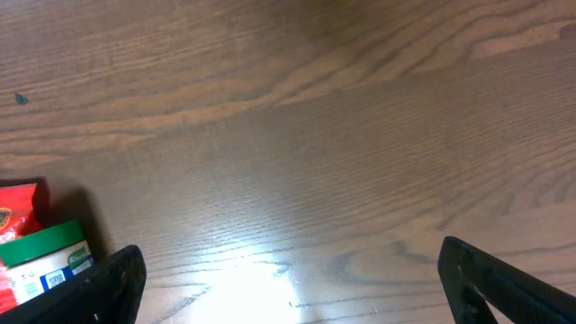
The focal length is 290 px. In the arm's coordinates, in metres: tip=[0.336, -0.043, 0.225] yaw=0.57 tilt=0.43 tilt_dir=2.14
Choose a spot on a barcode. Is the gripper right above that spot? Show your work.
Barcode: pixel (57, 274)
Spot straight below the gripper: (286, 192)
Error right in the picture ≈ -0.218 m
Error up in the picture ≈ -0.074 m
Picture right, in the arm's axes = (cos(yaw), sin(yaw)) = (cos(0.57), sin(0.57)) = (0.842, 0.540)
Picture up, in the arm's axes = (-sin(yaw), cos(yaw)) = (-0.540, 0.842)
Move = error right · picture right + error up · picture up = -0.218 · (0.842, 0.540) + (-0.074) · (-0.540, 0.842) = (-0.144, -0.180) m
Goal = tip + move = (0.336, -0.043) + (-0.144, -0.180) = (0.192, -0.223) m
Distance to move = √((-0.144)² + (-0.180)²) = 0.231 m
Lined up (within 0.02 m)? 0.231 ≥ 0.02, so no
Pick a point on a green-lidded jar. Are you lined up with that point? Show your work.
Green-lidded jar: pixel (45, 257)
Spot straight below the gripper: (286, 192)
Error right in the picture ≈ -0.229 m
Error up in the picture ≈ -0.057 m
Picture right, in the arm's axes = (cos(yaw), sin(yaw)) = (cos(0.57), sin(0.57)) = (0.842, 0.540)
Picture up, in the arm's axes = (-sin(yaw), cos(yaw)) = (-0.540, 0.842)
Move = error right · picture right + error up · picture up = -0.229 · (0.842, 0.540) + (-0.057) · (-0.540, 0.842) = (-0.162, -0.172) m
Goal = tip + move = (0.336, -0.043) + (-0.162, -0.172) = (0.174, -0.215) m
Distance to move = √((-0.162)² + (-0.172)²) = 0.236 m
Lined up (within 0.02 m)? 0.236 ≥ 0.02, so no
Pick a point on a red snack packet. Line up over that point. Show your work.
Red snack packet: pixel (19, 223)
Spot straight below the gripper: (286, 192)
Error right in the picture ≈ -0.283 m
Error up in the picture ≈ -0.031 m
Picture right, in the arm's axes = (cos(yaw), sin(yaw)) = (cos(0.57), sin(0.57)) = (0.842, 0.540)
Picture up, in the arm's axes = (-sin(yaw), cos(yaw)) = (-0.540, 0.842)
Move = error right · picture right + error up · picture up = -0.283 · (0.842, 0.540) + (-0.031) · (-0.540, 0.842) = (-0.222, -0.179) m
Goal = tip + move = (0.336, -0.043) + (-0.222, -0.179) = (0.114, -0.222) m
Distance to move = √((-0.222)² + (-0.179)²) = 0.285 m
Already lined up (within 0.02 m)? 0.285 ≥ 0.02, so no
